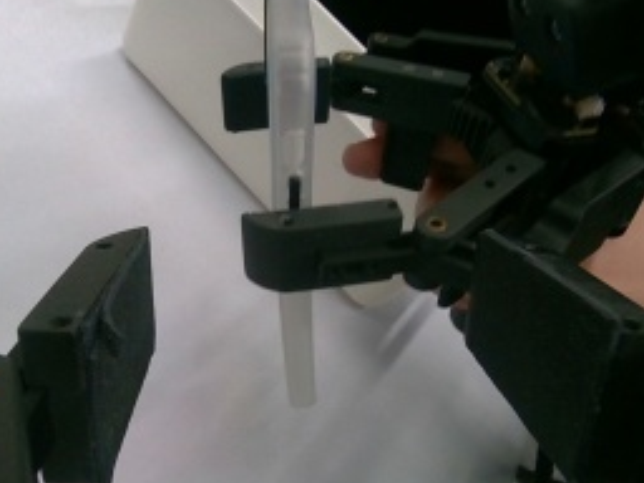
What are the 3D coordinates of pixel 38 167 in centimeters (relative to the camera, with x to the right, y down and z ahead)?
(-15.4, -4.1, 28.3)

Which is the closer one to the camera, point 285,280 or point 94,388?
point 94,388

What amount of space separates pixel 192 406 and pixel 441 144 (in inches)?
6.38

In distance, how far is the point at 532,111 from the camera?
0.17 meters

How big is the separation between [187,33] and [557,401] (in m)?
0.33

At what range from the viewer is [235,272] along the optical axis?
1.061 ft

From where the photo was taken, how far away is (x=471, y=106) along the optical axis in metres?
0.19

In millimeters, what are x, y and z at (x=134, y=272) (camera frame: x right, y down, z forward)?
(-33, 6, 94)

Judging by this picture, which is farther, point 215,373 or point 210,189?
point 210,189

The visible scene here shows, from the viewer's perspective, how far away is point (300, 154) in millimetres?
137

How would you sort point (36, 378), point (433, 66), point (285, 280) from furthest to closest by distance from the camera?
point (433, 66) > point (285, 280) > point (36, 378)

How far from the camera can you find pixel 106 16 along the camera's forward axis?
402 millimetres

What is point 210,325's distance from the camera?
0.29 meters

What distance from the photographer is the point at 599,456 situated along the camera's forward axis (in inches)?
3.18

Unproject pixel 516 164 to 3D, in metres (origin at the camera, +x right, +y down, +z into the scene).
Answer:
(0.054, -0.021, 0.161)

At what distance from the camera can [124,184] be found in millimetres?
312

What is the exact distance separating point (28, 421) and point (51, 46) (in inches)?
13.83

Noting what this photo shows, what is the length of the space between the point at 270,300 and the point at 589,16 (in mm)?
223

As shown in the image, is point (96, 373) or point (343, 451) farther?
point (343, 451)

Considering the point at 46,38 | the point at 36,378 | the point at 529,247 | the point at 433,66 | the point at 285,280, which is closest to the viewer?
the point at 36,378

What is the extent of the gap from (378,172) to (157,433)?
0.15 meters

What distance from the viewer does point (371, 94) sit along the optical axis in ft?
0.68

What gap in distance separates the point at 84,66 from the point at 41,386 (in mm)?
339
